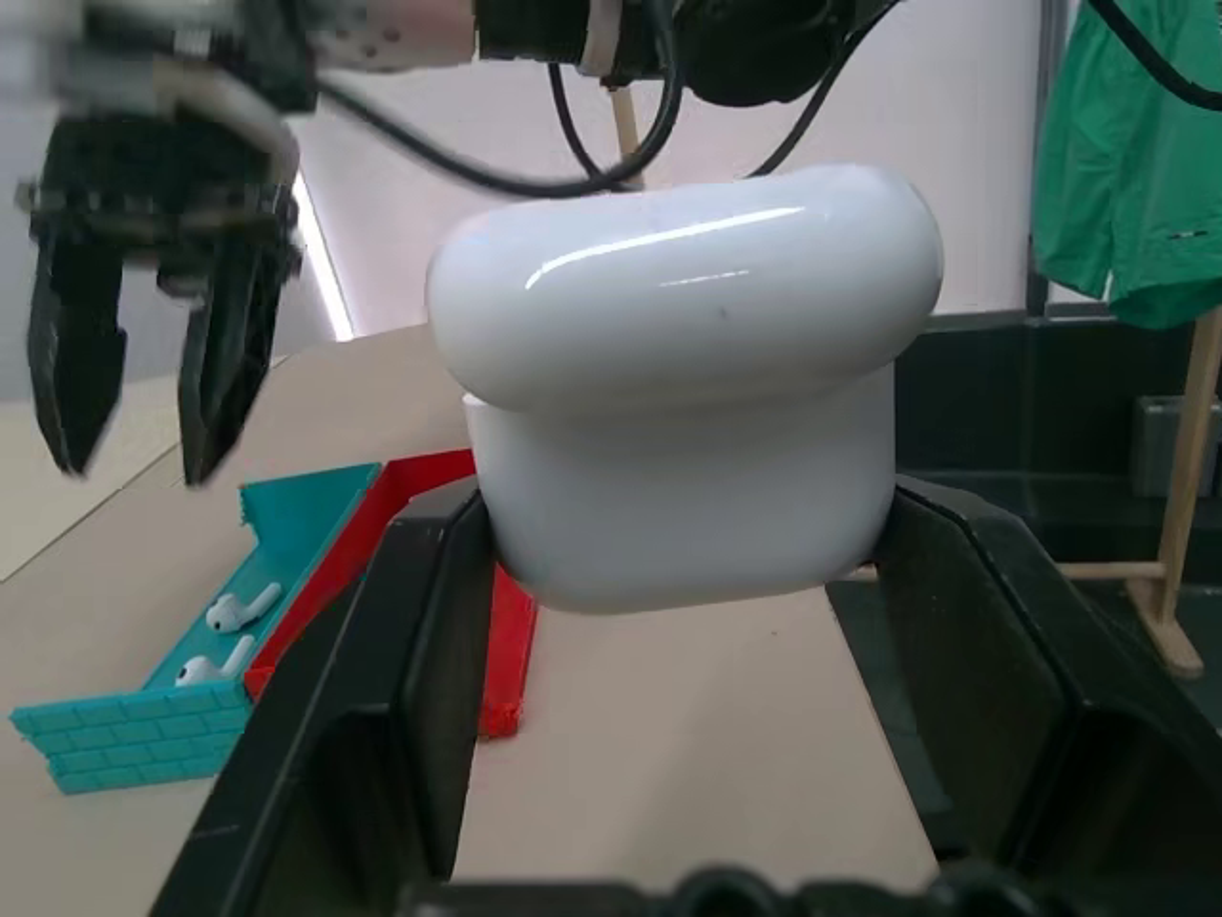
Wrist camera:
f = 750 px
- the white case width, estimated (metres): 0.048
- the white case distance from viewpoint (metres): 0.073
